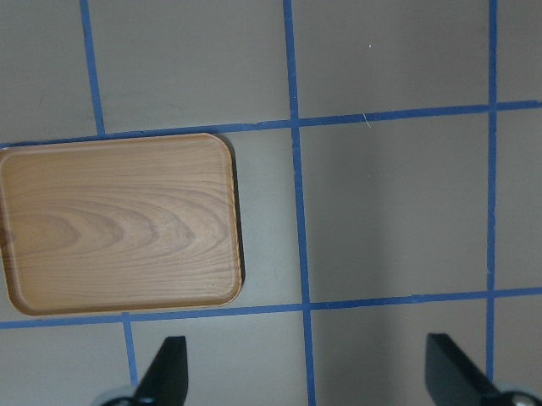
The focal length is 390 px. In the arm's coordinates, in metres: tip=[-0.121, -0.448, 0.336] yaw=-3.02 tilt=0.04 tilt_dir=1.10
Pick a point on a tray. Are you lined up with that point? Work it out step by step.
Tray: pixel (118, 223)
Spot straight below the gripper: (289, 211)
Offset right in the picture: about -0.217 m
Offset up in the picture: about -0.014 m
Picture right, in the arm's axes = (cos(yaw), sin(yaw)) = (cos(-3.02), sin(-3.02)) = (-0.993, -0.121)
Picture up, in the arm's axes = (-sin(yaw), cos(yaw)) = (0.121, -0.993)
Move = offset right * picture right + offset up * picture up = -0.217 * (-0.993, -0.121) + (-0.014) * (0.121, -0.993) = (0.214, 0.040) m
New position = tip + move = (-0.121, -0.448) + (0.214, 0.040) = (0.093, -0.408) m
Distance to move = sqrt(0.214^2 + 0.040^2) = 0.218 m
Lined up (within 0.02 m)? 0.218 >= 0.02, so no
